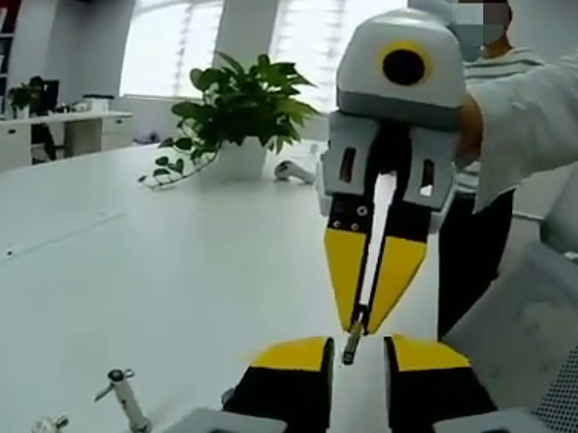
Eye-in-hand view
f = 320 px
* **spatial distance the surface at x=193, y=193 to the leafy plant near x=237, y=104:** 255 millimetres
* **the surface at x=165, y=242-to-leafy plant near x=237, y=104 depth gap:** 299 millimetres
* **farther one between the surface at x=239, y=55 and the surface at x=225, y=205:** the surface at x=239, y=55
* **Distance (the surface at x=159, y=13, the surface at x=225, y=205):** 3778 millimetres
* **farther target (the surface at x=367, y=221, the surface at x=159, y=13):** the surface at x=159, y=13
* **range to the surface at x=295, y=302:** 395 millimetres
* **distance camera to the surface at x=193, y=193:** 767 millimetres
